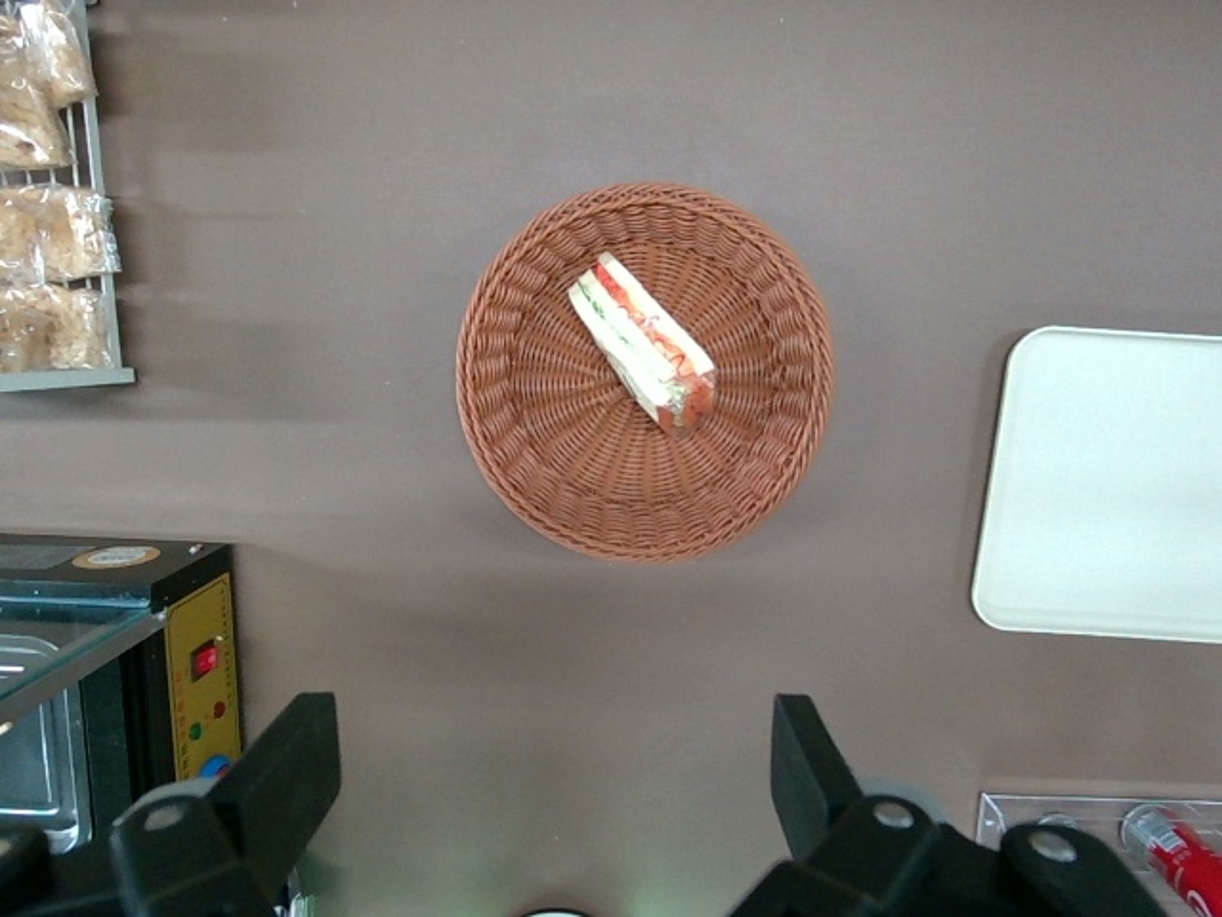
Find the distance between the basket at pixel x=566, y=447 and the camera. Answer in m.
About 0.628 metres.
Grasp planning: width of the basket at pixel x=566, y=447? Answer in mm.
About 290 millimetres.
